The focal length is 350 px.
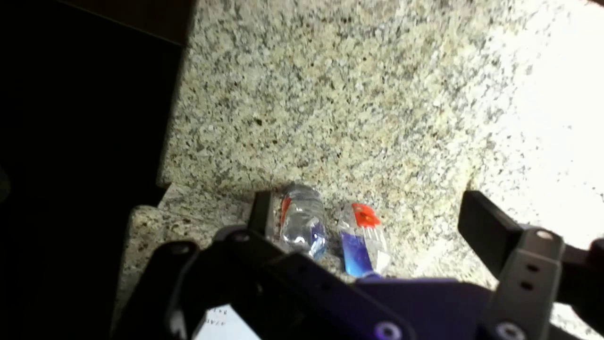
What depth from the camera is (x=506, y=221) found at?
0.127 m

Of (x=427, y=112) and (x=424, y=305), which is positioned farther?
(x=427, y=112)

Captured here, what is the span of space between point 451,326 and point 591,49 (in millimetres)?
588

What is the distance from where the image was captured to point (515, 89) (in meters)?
0.516

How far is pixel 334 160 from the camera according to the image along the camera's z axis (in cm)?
57.4

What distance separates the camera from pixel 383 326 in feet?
0.231

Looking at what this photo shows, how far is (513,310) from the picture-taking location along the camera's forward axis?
75 mm

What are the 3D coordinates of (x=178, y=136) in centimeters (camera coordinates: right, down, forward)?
(-19.9, -5.5, 54.8)

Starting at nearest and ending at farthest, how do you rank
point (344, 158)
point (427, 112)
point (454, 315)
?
point (454, 315) < point (427, 112) < point (344, 158)

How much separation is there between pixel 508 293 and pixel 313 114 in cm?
46.7

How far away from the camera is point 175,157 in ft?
1.862

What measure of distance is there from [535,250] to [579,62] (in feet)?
1.757

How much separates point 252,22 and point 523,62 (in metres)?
0.388

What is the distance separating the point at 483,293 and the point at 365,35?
0.444 metres

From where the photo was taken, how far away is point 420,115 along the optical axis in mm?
536

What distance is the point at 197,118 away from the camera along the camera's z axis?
0.533 metres

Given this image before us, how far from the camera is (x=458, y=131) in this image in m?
0.551

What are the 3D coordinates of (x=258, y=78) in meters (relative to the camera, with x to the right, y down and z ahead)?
(-0.066, -0.135, 0.503)

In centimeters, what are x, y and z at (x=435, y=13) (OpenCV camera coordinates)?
(17.6, -21.0, 46.3)

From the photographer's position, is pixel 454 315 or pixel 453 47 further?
pixel 453 47

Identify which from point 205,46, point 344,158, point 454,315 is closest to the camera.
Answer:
point 454,315

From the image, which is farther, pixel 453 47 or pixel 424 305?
pixel 453 47

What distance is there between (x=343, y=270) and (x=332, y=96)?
270mm
